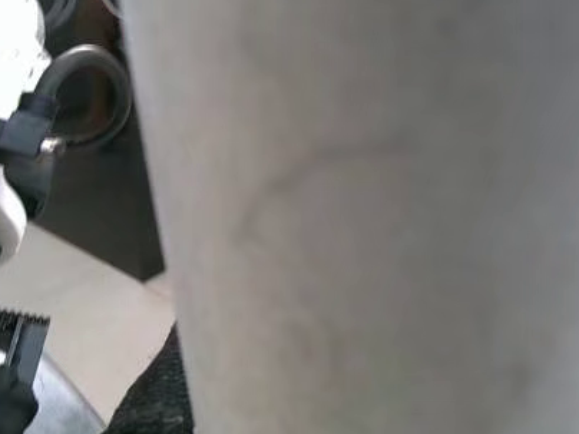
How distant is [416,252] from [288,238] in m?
0.01

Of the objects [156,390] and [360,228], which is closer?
[360,228]

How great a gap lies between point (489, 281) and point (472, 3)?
0.076 ft

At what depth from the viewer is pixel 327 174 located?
50 mm

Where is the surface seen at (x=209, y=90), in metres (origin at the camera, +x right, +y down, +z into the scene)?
(-0.007, -0.011, 0.052)

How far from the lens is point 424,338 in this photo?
0.05 metres

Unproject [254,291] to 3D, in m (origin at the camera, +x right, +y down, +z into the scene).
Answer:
(-0.003, 0.007, 0.057)

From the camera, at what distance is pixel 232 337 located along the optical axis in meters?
0.06

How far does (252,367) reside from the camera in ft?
0.20

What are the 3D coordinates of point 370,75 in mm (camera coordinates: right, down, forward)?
(7, -11, 47)

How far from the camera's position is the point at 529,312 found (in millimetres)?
51

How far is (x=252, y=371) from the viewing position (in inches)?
2.40

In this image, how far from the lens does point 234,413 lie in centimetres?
6.4

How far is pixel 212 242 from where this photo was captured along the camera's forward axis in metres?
0.06

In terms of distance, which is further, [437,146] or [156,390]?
[156,390]

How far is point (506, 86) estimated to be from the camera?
4.4cm

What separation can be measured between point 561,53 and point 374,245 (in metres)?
0.02

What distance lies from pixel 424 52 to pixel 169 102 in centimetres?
2.5

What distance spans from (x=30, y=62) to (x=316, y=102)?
253 mm
